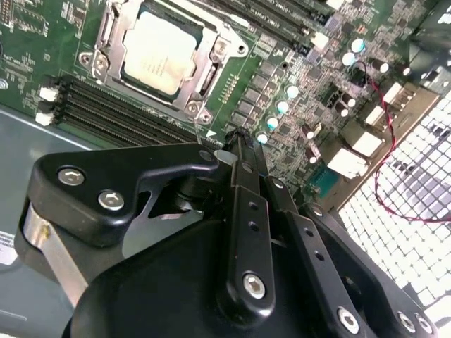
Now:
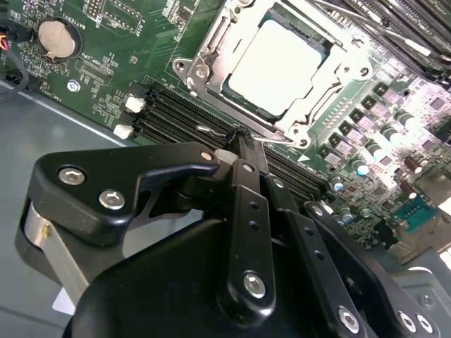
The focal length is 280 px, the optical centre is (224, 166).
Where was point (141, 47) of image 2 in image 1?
[51, 46]
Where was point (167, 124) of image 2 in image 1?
[85, 111]
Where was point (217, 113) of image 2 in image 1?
[126, 98]
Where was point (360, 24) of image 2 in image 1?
[225, 9]
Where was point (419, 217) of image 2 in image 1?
[327, 181]
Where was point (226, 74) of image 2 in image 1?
[121, 62]
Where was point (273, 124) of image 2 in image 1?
[171, 103]
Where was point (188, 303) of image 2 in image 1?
on the gripper
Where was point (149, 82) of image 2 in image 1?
[63, 75]
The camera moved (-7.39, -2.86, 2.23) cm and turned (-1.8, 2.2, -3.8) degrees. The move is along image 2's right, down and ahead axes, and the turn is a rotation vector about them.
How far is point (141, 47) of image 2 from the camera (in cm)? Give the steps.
Match in image 1: (51, 46)
Lens distortion: small
With the camera's turn undone = (51, 46) rotated by (1.8, -2.2, 3.8) degrees = (42, 20)
Parallax in x = 42 - 141 = -99 px
Pixels from centre = 42 - 224 = -182 px
Depth = (focal length · move right - pixels from centre · move ahead) / parallax = (280 · (-7.39) - (-182) · 2.23) / (-99) = (-2069.2 - (-405.86)) / (-99) = -1663.34 / (-99) = 16.8 cm
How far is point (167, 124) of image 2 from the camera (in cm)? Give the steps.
Match in image 1: (85, 111)
Lens distortion: small
With the camera's turn undone = (85, 111) rotated by (1.8, -2.2, 3.8) degrees = (75, 91)
Parallax in x = 75 - 167 = -92 px
Pixels from centre = 75 - 224 = -149 px
Depth = (focal length · move right - pixels from centre · move ahead) / parallax = (280 · (-7.39) - (-149) · 2.23) / (-92) = (-2069.2 - (-332.27)) / (-92) = -1736.93 / (-92) = 18.9 cm
